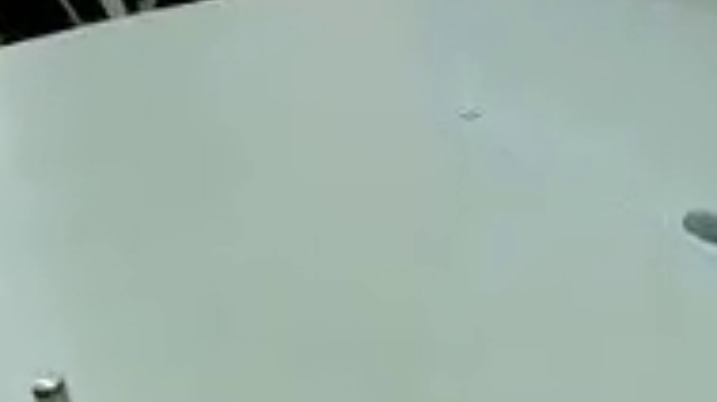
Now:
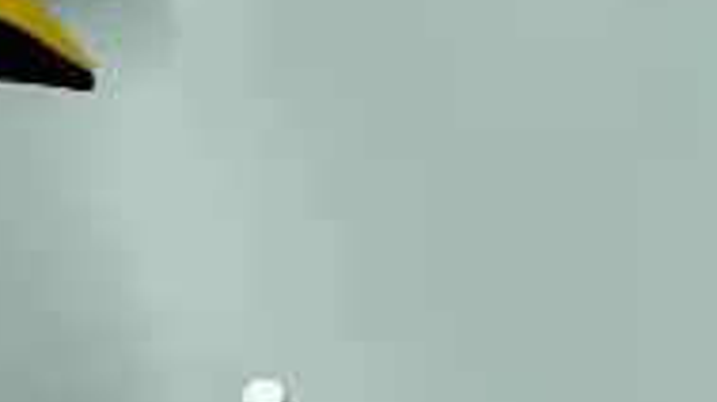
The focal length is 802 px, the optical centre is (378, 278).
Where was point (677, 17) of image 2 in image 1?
[412, 103]
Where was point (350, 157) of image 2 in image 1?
[128, 243]
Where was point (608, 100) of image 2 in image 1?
[348, 174]
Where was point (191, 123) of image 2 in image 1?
out of view
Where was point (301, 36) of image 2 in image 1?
[84, 157]
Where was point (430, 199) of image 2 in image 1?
[195, 265]
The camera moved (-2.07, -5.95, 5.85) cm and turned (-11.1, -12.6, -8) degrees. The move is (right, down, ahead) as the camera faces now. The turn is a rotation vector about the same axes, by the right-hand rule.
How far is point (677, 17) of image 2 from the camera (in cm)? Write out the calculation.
In image 1: (412, 103)
Lens distortion: too large to triangulate
Depth: about 50.4 cm
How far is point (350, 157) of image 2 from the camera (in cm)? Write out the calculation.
In image 1: (128, 243)
Lens distortion: too large to triangulate
Depth: about 38.3 cm
